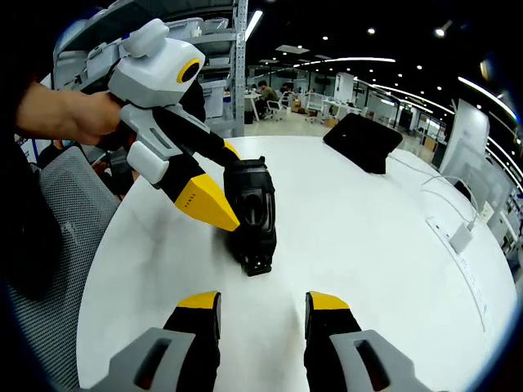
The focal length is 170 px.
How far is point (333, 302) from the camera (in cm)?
8.6
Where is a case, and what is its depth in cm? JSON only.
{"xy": [252, 214], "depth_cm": 14.2}
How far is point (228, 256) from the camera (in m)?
0.18
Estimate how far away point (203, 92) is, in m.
0.80
